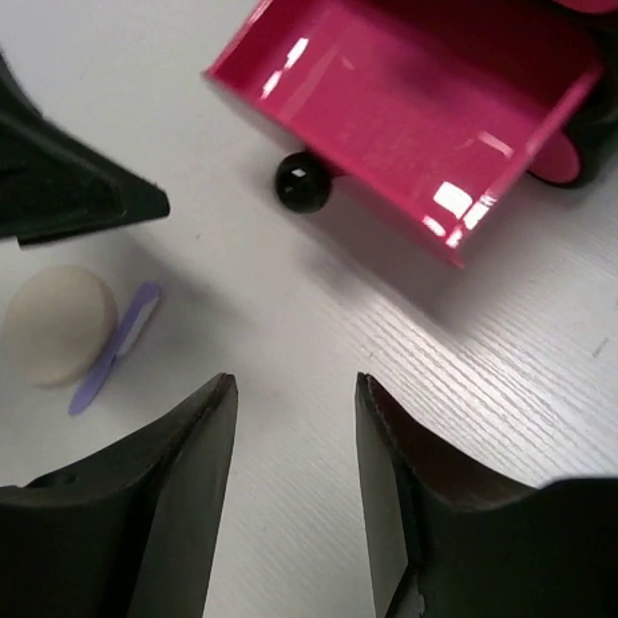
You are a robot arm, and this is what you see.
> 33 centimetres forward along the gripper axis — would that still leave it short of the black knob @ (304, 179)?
no
